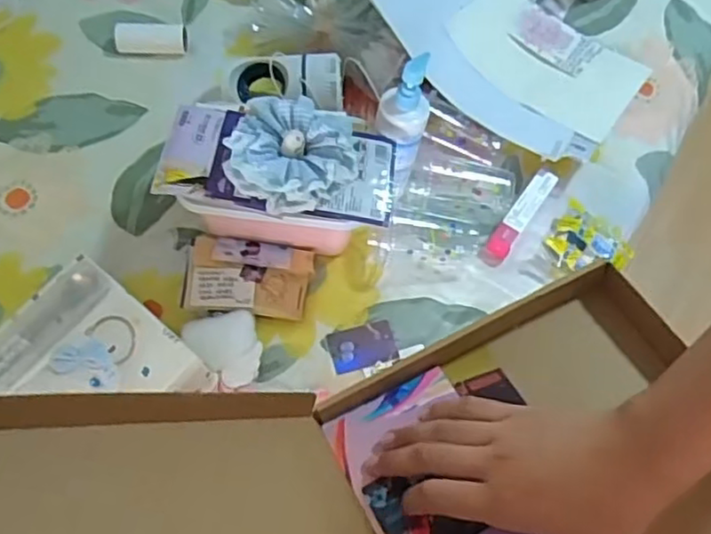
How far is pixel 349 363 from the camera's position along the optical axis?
0.83 metres

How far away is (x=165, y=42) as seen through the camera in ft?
3.28

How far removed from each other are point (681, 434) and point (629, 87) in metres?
0.78

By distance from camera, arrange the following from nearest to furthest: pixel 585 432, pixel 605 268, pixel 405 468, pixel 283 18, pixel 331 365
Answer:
pixel 585 432, pixel 405 468, pixel 605 268, pixel 331 365, pixel 283 18

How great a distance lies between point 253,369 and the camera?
79.9 centimetres

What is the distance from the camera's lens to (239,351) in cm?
80.5

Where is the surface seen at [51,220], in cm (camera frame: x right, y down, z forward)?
(-41.1, -6.3, 88.5)

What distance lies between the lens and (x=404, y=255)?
0.89 metres

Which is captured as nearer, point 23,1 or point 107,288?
point 107,288

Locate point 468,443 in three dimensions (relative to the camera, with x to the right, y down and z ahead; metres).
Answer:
(0.070, 0.109, 0.405)

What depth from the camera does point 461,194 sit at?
36.97 inches

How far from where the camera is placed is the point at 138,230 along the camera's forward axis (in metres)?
0.89

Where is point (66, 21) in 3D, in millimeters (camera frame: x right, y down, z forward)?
(-445, -377, 1008)

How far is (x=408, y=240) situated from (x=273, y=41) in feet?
1.23

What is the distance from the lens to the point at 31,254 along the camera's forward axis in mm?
866

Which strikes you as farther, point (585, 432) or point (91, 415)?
point (585, 432)

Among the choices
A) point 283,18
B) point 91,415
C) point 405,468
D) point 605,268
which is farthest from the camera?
point 283,18

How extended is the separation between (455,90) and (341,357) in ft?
1.34

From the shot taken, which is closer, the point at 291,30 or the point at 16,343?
the point at 16,343

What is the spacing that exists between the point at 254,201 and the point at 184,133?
0.13m

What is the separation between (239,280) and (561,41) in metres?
0.63

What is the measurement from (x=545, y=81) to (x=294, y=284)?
0.50 metres

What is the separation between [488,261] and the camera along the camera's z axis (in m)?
0.91
